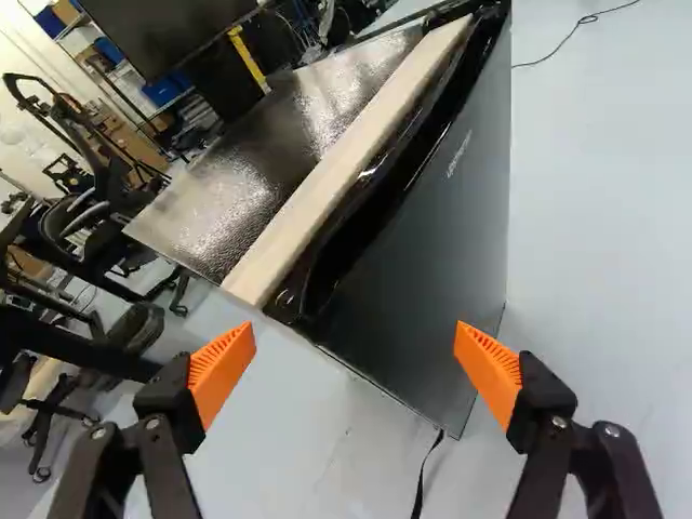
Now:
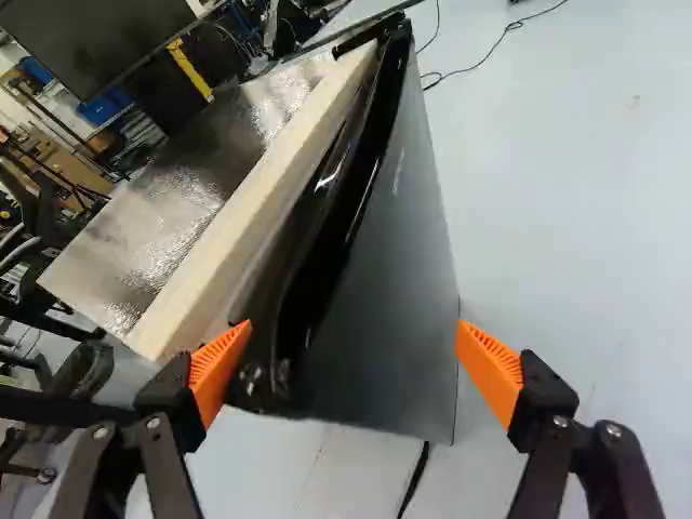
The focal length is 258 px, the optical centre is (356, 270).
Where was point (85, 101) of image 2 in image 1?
[150, 82]
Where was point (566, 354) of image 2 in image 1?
[622, 372]
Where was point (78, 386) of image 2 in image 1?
[131, 341]
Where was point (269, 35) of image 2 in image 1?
[325, 24]
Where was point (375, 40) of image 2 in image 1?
[471, 15]
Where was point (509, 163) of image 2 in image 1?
[574, 163]
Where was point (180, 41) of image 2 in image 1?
[240, 28]
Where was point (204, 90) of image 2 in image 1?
[259, 77]
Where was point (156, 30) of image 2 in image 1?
[219, 16]
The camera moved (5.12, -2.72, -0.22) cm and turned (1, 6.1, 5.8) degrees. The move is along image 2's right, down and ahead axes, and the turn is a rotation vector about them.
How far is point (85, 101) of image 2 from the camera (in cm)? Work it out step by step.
Same point in image 1: (150, 82)
Lens distortion: too large to triangulate
Depth ≈ 264.9 cm
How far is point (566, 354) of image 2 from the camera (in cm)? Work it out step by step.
Same point in image 1: (622, 372)
Lens distortion: too large to triangulate
Depth ≈ 71.3 cm
